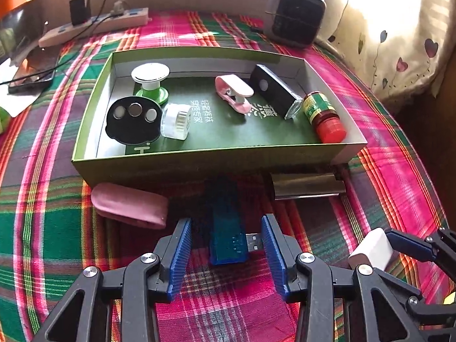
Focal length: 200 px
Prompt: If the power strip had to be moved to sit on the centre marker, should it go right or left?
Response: right

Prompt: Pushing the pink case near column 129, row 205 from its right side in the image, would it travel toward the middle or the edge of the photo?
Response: the edge

